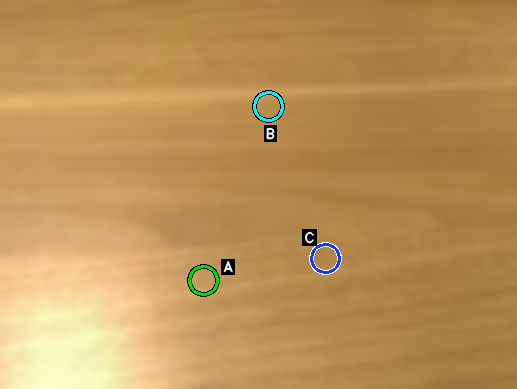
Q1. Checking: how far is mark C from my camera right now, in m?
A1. 0.253

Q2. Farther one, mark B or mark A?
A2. mark B

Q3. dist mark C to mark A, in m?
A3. 0.045

